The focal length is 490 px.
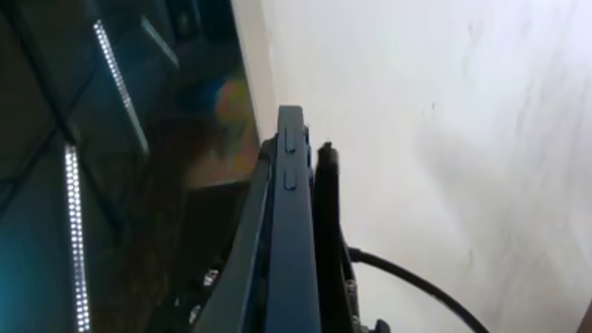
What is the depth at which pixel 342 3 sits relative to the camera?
0.386 meters

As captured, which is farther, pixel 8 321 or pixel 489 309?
pixel 8 321

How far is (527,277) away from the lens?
585 millimetres

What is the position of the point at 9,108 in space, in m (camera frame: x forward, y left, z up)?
(0.702, 0.410, 0.083)

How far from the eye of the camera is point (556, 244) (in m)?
0.551

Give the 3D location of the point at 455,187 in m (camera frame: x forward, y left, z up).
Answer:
(0.499, -0.165, -0.022)

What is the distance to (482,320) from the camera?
0.640m

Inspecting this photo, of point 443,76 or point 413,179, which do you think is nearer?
point 443,76

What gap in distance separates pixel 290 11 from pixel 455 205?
0.887 feet

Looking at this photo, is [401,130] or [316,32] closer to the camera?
[316,32]

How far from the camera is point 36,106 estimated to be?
2.304 feet

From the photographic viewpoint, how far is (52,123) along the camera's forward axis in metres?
0.718

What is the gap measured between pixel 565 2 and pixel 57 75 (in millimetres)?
607

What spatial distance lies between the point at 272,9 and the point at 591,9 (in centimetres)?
25.4

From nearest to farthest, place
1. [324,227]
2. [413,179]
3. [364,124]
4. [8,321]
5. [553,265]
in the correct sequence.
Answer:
1. [324,227]
2. [364,124]
3. [413,179]
4. [553,265]
5. [8,321]

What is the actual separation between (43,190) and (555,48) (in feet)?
2.478

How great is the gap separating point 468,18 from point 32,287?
937 mm

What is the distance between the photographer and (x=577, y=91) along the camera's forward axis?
1.424 ft

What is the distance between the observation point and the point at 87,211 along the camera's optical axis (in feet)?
2.712

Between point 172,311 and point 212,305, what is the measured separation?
0.055 meters

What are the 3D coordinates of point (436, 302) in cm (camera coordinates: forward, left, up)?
(61.7, -18.3, -17.7)

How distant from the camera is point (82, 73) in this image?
2.193 ft

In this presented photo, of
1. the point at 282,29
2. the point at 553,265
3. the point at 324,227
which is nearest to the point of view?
the point at 324,227
